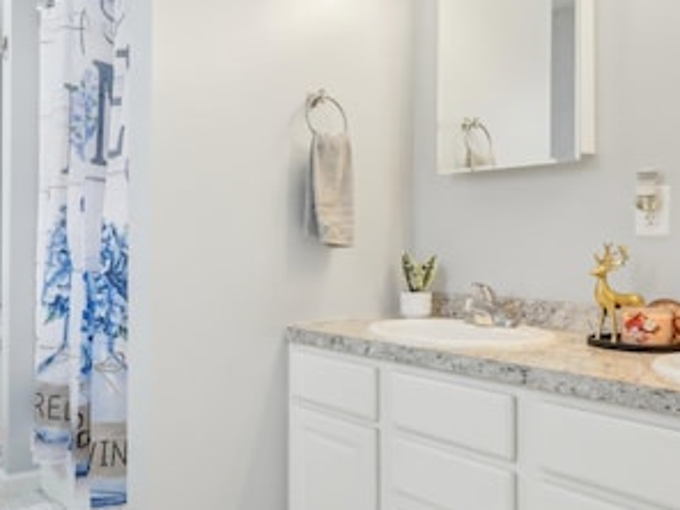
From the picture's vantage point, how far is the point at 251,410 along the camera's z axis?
72.3 inches

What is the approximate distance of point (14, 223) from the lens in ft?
9.02

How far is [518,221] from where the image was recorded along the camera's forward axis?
203cm

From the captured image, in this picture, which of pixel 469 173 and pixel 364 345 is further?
pixel 469 173

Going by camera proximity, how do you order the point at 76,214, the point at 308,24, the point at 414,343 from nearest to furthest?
the point at 414,343 < the point at 308,24 < the point at 76,214

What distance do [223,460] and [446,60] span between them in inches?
55.2

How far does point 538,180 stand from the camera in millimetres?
1984

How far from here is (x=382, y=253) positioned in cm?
220

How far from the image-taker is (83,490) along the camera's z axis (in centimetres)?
236

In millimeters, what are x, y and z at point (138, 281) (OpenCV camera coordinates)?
(-527, 68, 1676)

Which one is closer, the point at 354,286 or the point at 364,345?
the point at 364,345

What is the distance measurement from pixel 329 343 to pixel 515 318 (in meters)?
0.58

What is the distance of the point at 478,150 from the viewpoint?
2086 mm

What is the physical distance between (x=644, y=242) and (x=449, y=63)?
82 cm

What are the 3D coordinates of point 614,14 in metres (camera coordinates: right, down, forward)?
(0.70, -0.63, 1.83)

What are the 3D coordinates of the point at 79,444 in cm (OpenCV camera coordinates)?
(-92, 67, 225)

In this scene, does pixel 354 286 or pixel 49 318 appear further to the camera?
pixel 49 318

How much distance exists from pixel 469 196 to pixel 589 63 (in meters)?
0.51

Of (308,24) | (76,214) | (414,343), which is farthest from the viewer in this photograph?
(76,214)

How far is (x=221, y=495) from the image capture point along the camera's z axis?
1783 millimetres

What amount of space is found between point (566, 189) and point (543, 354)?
2.02ft

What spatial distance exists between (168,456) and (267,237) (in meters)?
0.65

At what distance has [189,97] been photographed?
1.70 metres
